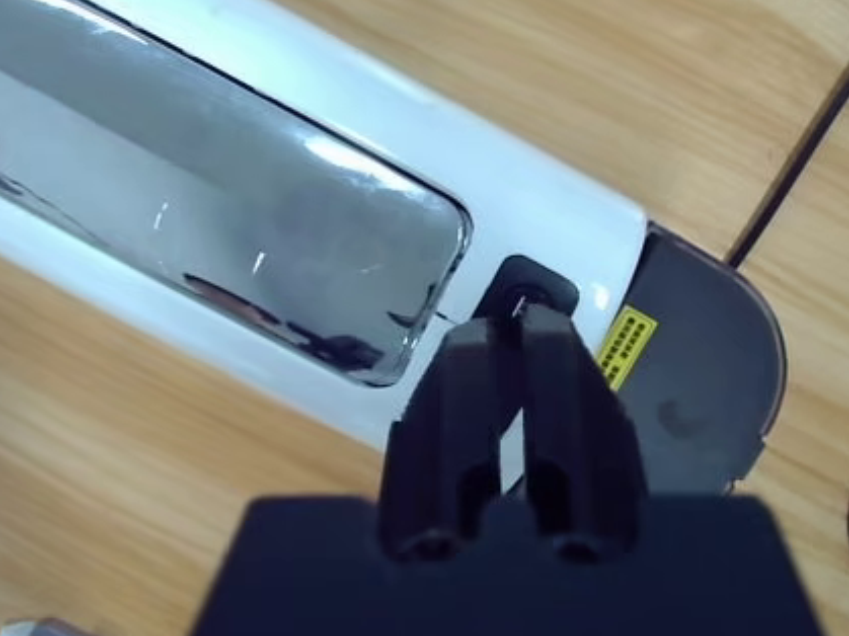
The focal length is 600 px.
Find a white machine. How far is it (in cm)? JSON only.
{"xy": [134, 128], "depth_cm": 13.8}
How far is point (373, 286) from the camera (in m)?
0.141
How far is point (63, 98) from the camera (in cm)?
13.7
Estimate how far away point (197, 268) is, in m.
0.144
